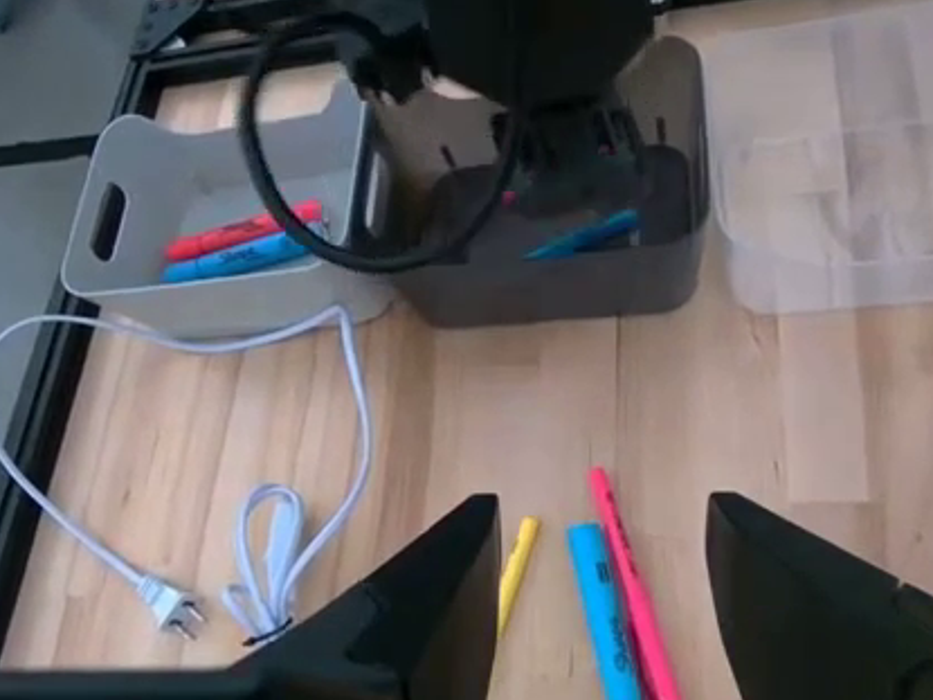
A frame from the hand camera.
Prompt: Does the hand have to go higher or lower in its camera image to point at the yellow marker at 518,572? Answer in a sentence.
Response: As shown by the wrist cam, the gripper reaches the yellow marker at 518,572 in aim by moving down.

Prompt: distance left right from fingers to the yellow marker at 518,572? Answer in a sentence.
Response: With respect to the gripper tips, the lateral displacement of the yellow marker at 518,572 is 2.5 cm left.

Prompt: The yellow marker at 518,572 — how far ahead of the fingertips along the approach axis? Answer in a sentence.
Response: The remaining forward travel before the fingers are even with the yellow marker at 518,572 is 24.3 cm.

